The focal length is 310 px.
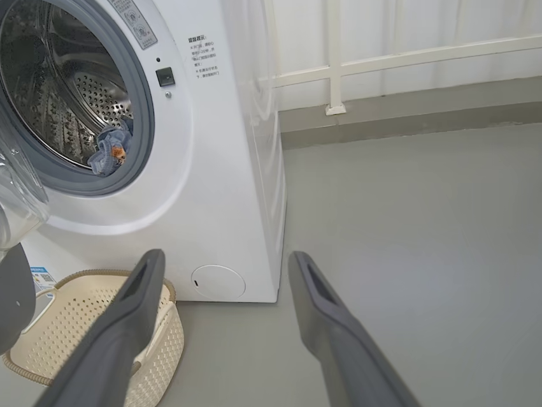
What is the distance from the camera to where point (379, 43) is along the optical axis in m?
1.147

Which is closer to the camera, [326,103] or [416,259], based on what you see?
[416,259]

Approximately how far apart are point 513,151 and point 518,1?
0.484 metres

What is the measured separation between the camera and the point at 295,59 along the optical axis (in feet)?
3.833

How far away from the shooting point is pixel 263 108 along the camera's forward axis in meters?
0.577

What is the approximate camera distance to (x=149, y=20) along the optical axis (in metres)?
0.359

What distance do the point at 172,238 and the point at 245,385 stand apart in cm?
27.1

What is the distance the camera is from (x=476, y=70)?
1240mm

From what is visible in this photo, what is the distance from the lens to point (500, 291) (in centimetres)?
60.0

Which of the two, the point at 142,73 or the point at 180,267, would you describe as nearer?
the point at 142,73

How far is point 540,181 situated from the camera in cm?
85.4

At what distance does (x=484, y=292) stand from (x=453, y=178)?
1.333ft

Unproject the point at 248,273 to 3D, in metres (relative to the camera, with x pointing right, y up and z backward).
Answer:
(-0.040, -0.129, -0.566)

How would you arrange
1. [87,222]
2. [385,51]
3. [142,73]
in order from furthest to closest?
1. [385,51]
2. [87,222]
3. [142,73]

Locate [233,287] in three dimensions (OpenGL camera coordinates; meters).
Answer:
(-0.071, -0.161, -0.589)

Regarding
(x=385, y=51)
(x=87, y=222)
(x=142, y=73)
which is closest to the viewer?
(x=142, y=73)

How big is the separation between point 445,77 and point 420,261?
0.880m

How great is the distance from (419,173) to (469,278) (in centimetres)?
40.4

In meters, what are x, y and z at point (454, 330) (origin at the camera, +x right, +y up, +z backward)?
(0.294, -0.205, -0.550)

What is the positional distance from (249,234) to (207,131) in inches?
7.21

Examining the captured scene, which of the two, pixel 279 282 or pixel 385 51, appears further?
pixel 385 51

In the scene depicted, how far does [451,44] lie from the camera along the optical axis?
1143 millimetres

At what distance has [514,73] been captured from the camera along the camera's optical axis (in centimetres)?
124.1
